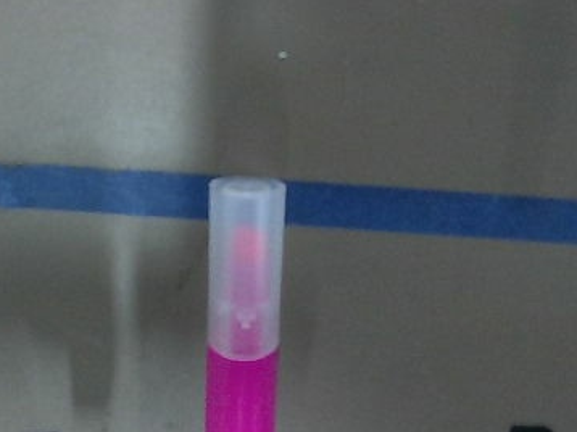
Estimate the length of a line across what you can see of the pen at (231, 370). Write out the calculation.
Actual size ~ 1.5 cm
Edges: (207, 370), (276, 371)
Apparent size = sqrt((276 - 207)**2 + (371 - 370)**2) = 69 px
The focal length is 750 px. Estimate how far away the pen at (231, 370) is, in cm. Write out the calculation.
Distance from the camera = focal length * actual size / apparent size = 750 * 1.5 / 69 = 16.3 cm
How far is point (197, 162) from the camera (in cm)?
16.0
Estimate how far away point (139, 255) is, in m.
0.164
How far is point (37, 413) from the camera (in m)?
0.172
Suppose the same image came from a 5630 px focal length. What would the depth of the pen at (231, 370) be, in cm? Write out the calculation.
Distance from the camera = focal length * actual size / apparent size = 5630 * 1.5 / 69 = 122.4 cm
